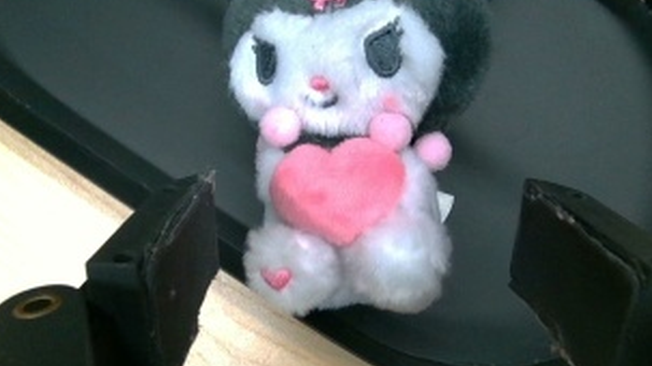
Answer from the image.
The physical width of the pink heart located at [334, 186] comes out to 2.8 cm.
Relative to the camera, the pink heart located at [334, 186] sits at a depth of 10.6 cm.
